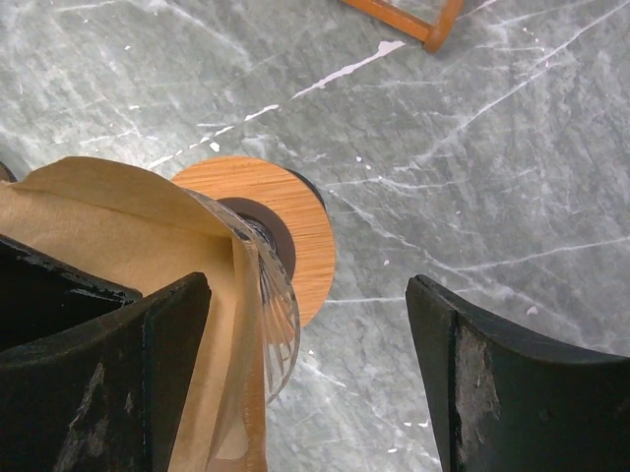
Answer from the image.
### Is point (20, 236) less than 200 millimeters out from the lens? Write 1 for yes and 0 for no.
1

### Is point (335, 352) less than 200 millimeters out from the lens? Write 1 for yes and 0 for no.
0

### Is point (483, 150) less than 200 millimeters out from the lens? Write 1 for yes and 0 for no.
0

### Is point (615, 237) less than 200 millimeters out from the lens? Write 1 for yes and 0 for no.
0

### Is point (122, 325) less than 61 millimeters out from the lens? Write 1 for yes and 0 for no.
0

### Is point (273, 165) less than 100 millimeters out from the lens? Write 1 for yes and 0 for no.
0

